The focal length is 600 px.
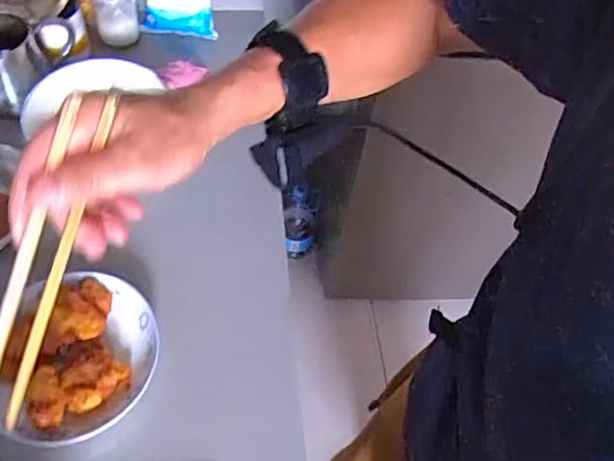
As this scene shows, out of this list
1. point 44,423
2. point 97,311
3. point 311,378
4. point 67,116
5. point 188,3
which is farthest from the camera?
point 311,378

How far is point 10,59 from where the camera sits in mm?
773

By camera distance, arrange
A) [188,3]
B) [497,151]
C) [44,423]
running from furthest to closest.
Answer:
[188,3] → [497,151] → [44,423]

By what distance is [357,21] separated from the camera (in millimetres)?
420

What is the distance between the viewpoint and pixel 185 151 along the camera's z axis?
1.207ft

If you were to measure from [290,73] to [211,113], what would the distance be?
7.0 centimetres

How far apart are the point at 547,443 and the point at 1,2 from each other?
932 millimetres

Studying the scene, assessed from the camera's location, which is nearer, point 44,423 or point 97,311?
point 44,423

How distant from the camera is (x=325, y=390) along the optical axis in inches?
55.27

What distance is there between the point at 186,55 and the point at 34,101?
30.5 centimetres

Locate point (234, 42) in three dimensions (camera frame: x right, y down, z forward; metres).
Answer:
(-0.130, -0.335, 1.048)

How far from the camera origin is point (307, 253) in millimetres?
1394

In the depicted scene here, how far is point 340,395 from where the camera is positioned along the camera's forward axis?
4.639 ft

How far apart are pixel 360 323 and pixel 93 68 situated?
0.88 m

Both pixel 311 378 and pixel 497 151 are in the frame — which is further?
pixel 311 378

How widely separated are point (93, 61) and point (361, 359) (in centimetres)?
92.3

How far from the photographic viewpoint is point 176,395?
4.222 ft

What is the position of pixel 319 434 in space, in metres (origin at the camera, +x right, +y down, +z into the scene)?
(0.027, 0.444, 1.381)

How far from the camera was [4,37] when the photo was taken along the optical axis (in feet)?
2.76

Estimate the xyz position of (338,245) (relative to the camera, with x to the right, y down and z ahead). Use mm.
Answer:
(70, 32, 1390)

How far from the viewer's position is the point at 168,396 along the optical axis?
1.28 meters

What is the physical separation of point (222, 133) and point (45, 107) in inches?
20.42

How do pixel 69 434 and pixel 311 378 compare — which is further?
pixel 311 378
